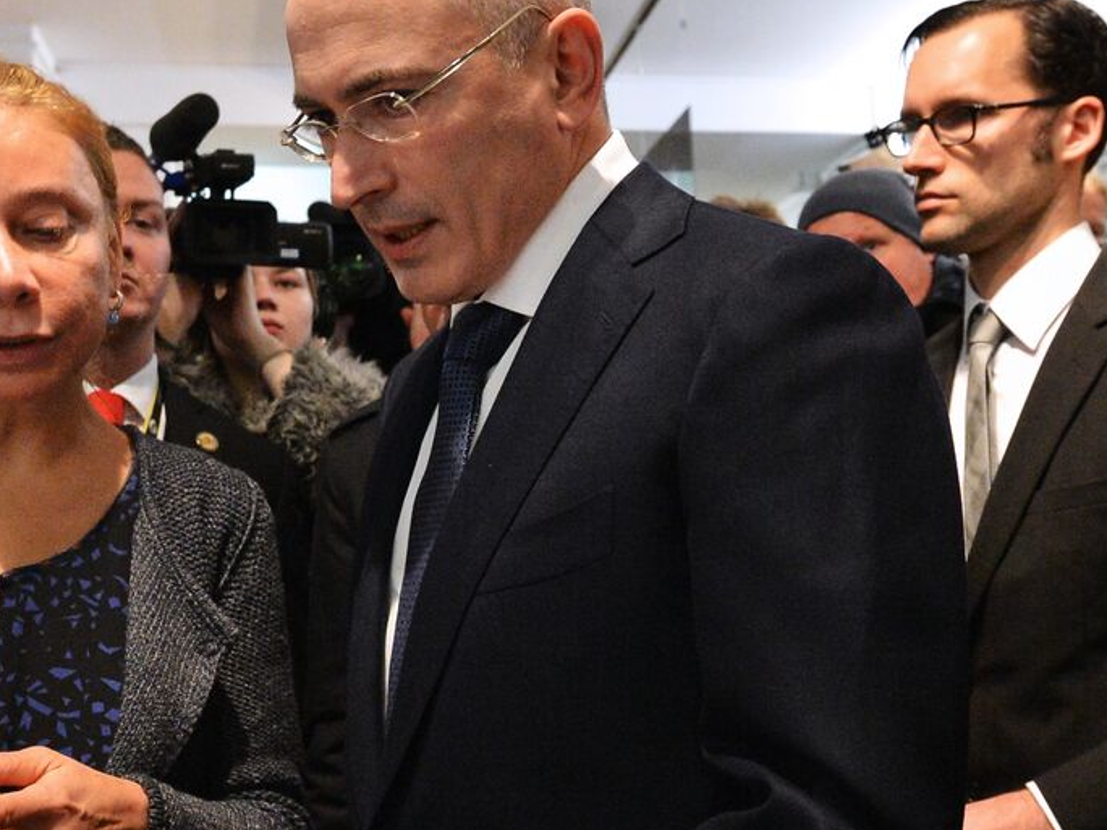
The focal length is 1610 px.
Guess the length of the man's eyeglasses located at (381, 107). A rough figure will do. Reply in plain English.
The estimated length of the man's eyeglasses located at (381, 107) is 0.16 m.

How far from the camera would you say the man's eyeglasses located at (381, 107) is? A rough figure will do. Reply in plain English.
The scene depth at the man's eyeglasses located at (381, 107) is 0.86 m.

